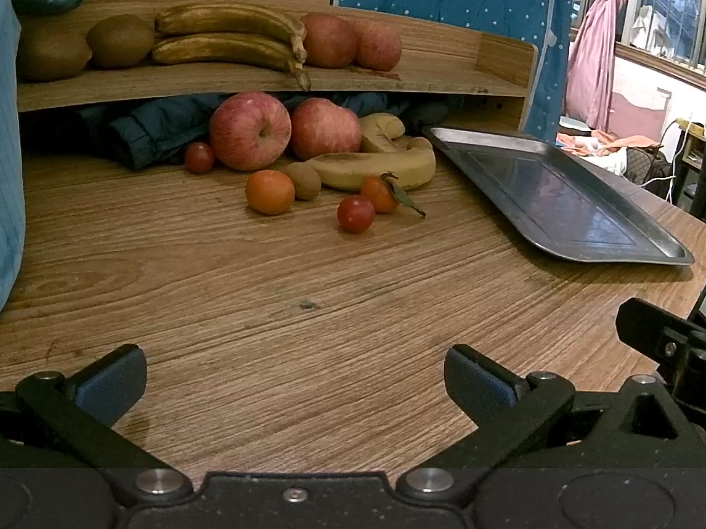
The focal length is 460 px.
[INFO] grip width for the cherry tomato seen at <357, 211> (cm): 2.5
[INFO] farther target (the metal tray, the cherry tomato seen at <357, 211>): metal tray
